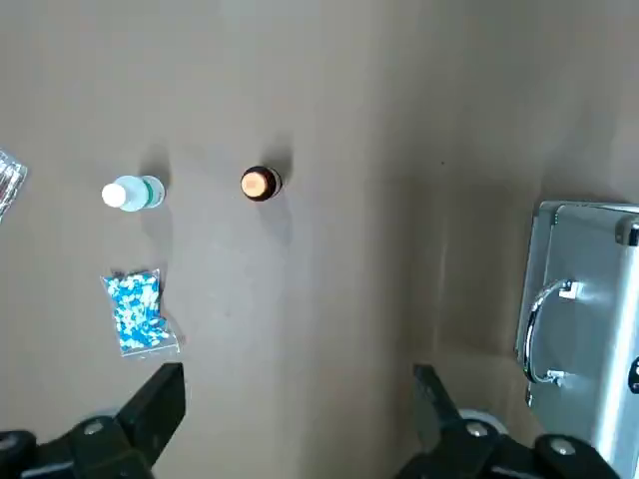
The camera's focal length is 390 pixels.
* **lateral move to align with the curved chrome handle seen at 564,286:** 0.248 m right.
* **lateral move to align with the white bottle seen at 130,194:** 0.233 m left.
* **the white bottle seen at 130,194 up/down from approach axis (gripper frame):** 0.072 m up.
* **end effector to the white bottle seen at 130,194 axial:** 0.327 m.
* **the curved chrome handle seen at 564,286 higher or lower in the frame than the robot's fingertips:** Higher.
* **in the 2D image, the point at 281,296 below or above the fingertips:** Above.
